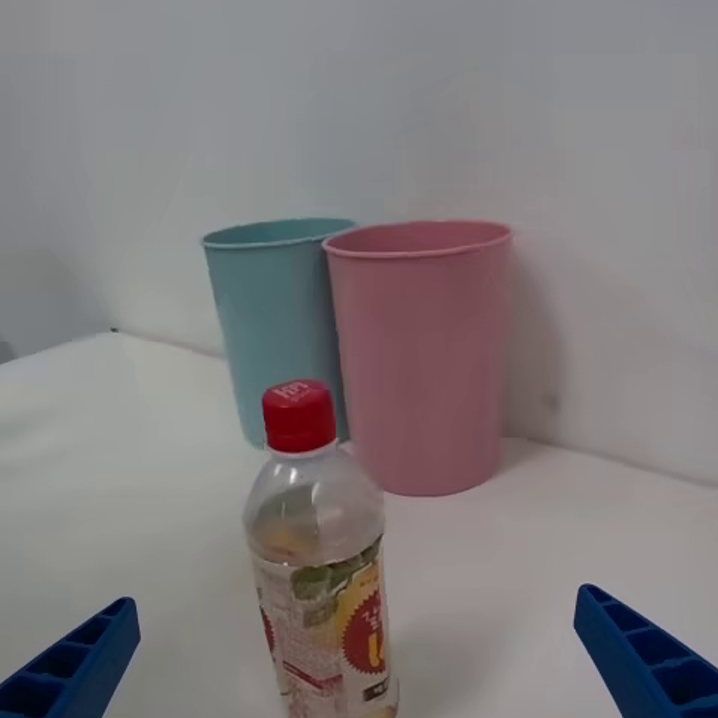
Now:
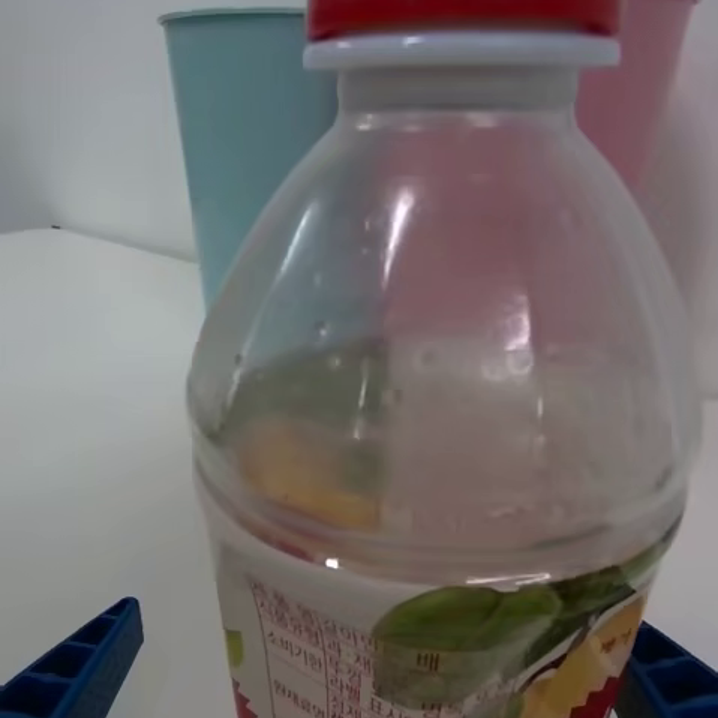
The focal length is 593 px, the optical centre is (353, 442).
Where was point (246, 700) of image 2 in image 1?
[264, 611]
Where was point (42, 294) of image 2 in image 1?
[117, 396]
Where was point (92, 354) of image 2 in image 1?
[161, 445]
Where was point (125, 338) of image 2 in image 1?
[182, 430]
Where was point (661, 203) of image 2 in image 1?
[532, 328]
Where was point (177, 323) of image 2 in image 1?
[217, 415]
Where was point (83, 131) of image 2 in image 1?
[135, 262]
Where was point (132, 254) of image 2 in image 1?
[177, 352]
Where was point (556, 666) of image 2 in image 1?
[344, 589]
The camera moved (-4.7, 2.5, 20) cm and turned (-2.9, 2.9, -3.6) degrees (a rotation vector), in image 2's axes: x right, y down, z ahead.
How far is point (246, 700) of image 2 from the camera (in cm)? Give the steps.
Match in image 1: (264, 611)
Lens distortion: small
Without the rotation = (264, 611) rotated by (2.9, -2.9, 3.6) degrees = (225, 574)
Disparity in y = 574 - 700 = -126 px
Pixels from centre = 574 - 442 = 132 px
Depth = (focal length · move down - pixels from centre · move ahead) / disparity = (593 · 2.5 - 132 · 20) / (-126) = (1482.5 - 2640) / (-126) = -1157.5 / (-126) = 9.2 cm
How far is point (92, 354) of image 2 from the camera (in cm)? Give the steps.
Match in image 1: (161, 445)
Lens distortion: small
Without the rotation = (161, 445) rotated by (2.9, -2.9, 3.6) degrees = (128, 402)
Disparity in y = 402 - 354 = 48 px
Pixels from centre = 402 - 442 = -40 px
Depth = (focal length · move down - pixels from centre · move ahead) / disparity = (593 · 2.5 - (-40) · 20) / 48 = (1482.5 - (-800)) / 48 = 2282.5 / 48 = 47.6 cm
